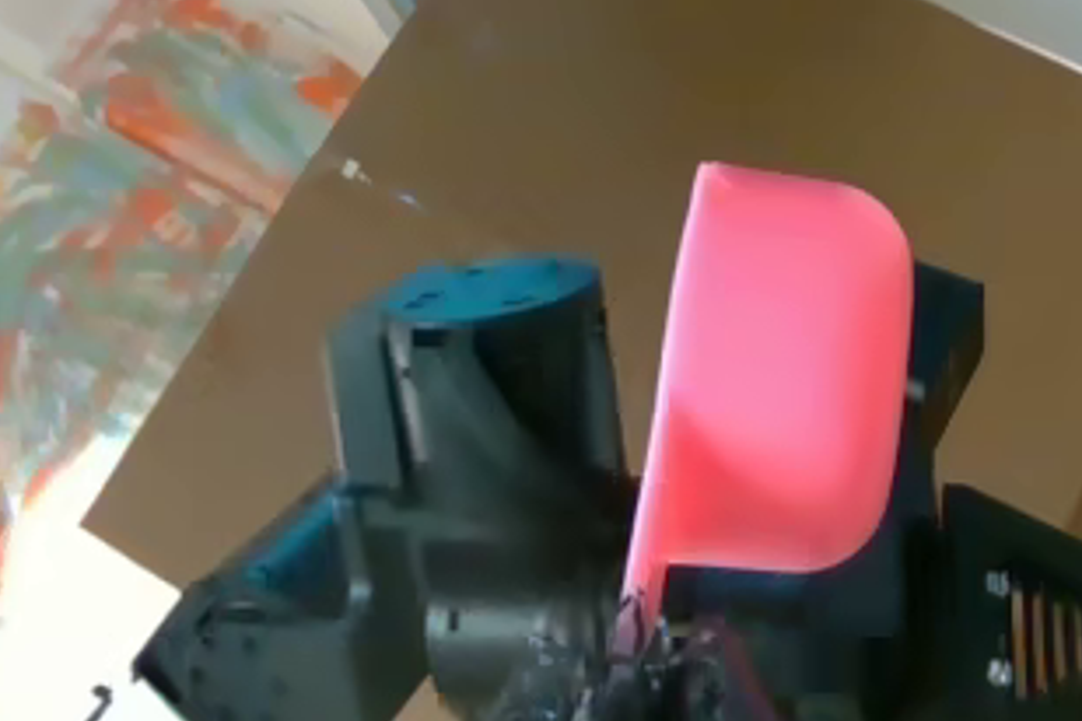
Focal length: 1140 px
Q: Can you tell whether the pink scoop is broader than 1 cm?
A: yes
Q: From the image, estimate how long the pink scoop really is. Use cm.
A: 3.9
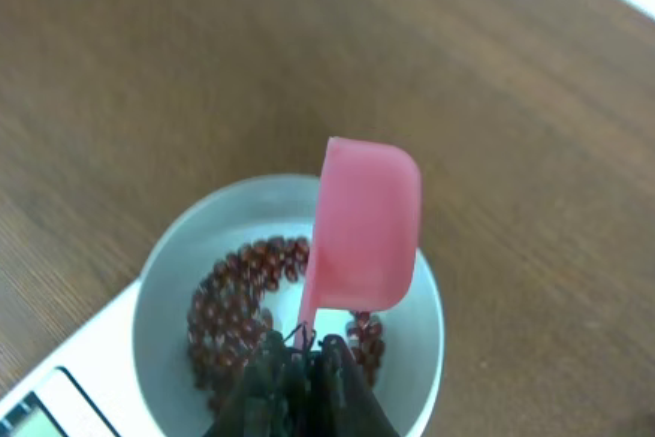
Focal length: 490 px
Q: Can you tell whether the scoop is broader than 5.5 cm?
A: no
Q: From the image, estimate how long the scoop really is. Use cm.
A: 3.9
